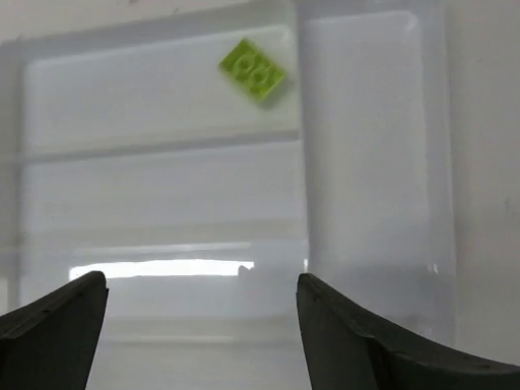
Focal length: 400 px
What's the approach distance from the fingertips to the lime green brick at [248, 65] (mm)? 222 mm along the approach axis.
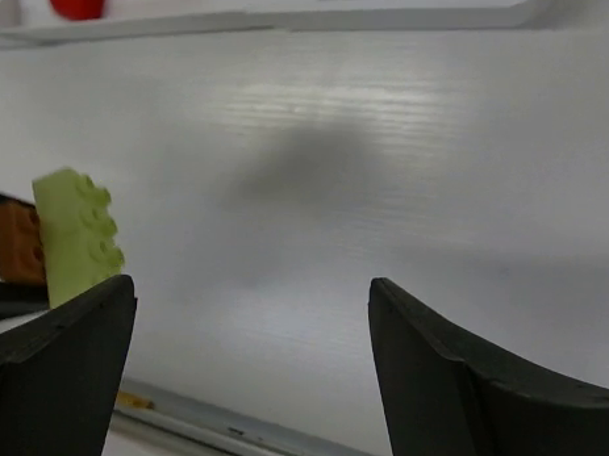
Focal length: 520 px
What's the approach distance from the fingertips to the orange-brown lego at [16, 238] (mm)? 45 mm along the approach axis.
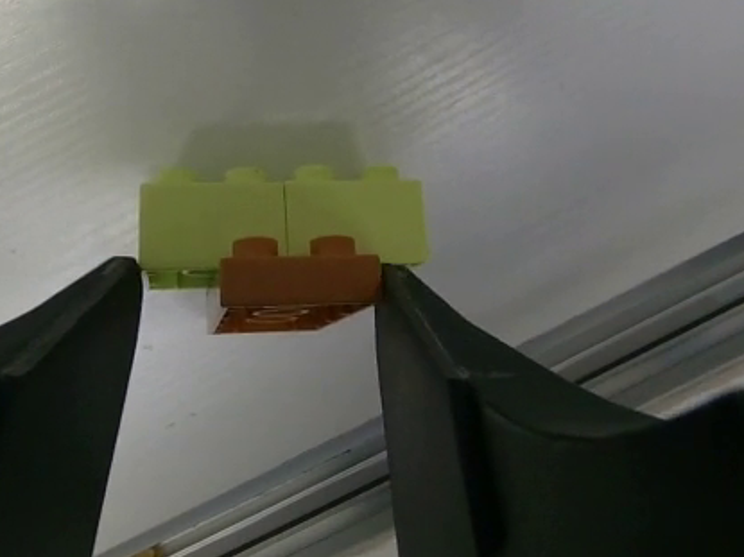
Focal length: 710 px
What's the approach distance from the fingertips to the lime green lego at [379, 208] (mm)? 13 mm along the approach axis.
